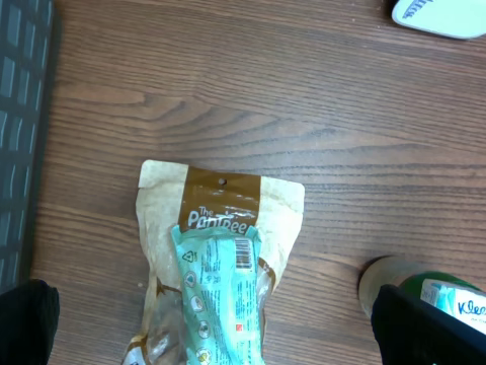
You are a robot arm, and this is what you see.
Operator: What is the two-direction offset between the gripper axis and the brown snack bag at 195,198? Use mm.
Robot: It's 14 millimeters left and 68 millimeters down in the gripper's frame.
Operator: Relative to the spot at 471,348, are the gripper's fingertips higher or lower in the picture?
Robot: The gripper's fingertips are higher in the picture.
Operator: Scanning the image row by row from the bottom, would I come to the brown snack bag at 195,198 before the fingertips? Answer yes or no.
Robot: No.
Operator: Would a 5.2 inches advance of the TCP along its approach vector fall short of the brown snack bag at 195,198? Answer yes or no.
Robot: yes
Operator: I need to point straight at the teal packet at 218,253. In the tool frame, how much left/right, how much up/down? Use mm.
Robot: The alignment correction needed for the teal packet at 218,253 in gripper coordinates is 6 millimeters right and 96 millimeters down.
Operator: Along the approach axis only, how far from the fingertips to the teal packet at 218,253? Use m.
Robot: Around 0.143 meters forward.
